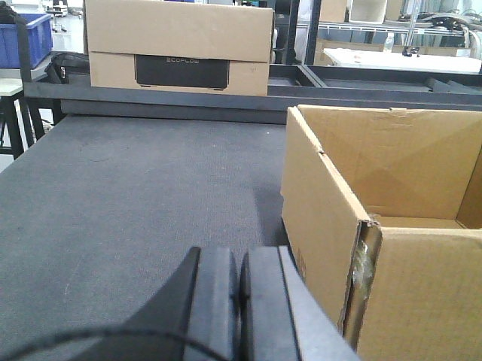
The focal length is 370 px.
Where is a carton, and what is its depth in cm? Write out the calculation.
Position in the image: (154, 45)
Opposite edges: (89, 41), (269, 52)
Size in pixels = √((269 − 89)² + (52 − 41)²) = 180 px
Actual size ≈ 44.2 cm
Depth = focal length × actual size ÷ size in pixels = 370 × 44.2 ÷ 180 = 90.9 cm
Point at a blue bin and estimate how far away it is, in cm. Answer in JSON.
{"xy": [39, 29], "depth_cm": 143.6}
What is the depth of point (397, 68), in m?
2.003
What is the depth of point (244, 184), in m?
0.694
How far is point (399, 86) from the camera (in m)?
1.775
